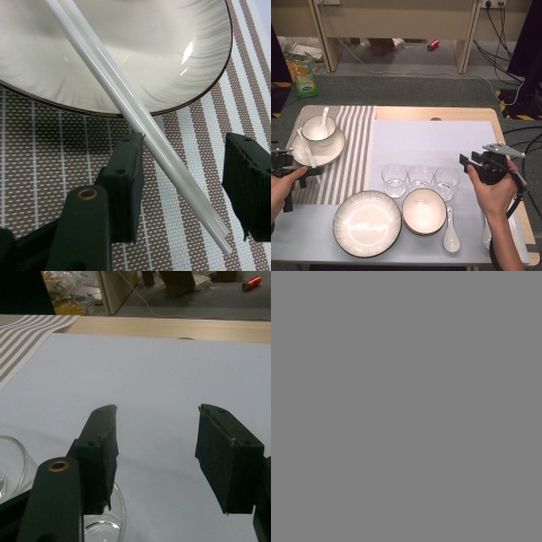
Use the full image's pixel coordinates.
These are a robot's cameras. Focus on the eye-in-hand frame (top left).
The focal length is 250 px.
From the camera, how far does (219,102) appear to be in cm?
18.0

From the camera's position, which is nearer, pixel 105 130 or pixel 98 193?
pixel 98 193

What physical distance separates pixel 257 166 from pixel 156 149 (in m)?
0.039

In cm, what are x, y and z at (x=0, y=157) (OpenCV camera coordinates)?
(-6.1, 1.0, 11.9)

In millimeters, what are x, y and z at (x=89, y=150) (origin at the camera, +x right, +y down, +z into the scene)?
(-24, 8, 135)

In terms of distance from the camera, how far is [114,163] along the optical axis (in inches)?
3.01

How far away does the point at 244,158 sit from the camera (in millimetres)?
80

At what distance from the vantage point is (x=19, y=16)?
0.457 feet

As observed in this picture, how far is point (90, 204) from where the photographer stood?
0.211 feet

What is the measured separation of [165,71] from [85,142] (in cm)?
7.2

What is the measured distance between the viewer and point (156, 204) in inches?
5.37

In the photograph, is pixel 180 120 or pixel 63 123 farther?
pixel 180 120

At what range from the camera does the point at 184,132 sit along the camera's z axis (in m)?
0.159

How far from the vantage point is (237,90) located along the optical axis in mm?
192

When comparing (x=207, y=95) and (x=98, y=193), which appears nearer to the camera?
(x=98, y=193)

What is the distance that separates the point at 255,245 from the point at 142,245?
0.257ft

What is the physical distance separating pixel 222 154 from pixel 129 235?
0.112 metres
